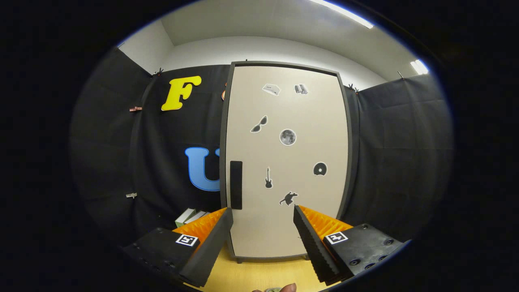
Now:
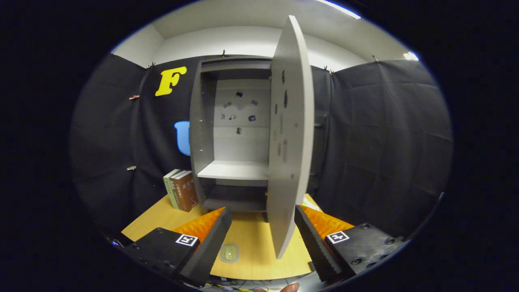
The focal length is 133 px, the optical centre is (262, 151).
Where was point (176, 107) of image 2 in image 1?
[187, 127]
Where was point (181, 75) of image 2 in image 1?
[194, 86]
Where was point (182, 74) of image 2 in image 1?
[195, 85]
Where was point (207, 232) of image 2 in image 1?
on the gripper
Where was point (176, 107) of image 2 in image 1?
[188, 127]
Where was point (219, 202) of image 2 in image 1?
hidden
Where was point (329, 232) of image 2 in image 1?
on the gripper
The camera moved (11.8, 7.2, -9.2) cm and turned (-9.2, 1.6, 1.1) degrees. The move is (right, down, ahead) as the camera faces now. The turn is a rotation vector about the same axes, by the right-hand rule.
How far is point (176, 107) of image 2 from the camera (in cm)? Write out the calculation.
Same point in image 1: (188, 127)
Lens distortion: too large to triangulate
Depth by eye ≈ 77.1 cm
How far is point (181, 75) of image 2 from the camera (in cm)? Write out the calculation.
Same point in image 1: (194, 86)
Lens distortion: too large to triangulate
Depth by eye ≈ 71.0 cm
